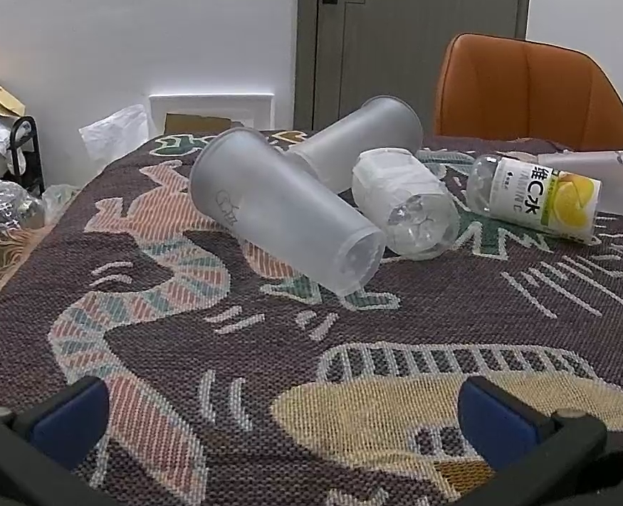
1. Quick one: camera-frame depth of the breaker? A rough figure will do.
not visible
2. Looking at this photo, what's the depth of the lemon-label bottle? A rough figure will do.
45cm
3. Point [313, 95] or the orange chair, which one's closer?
the orange chair
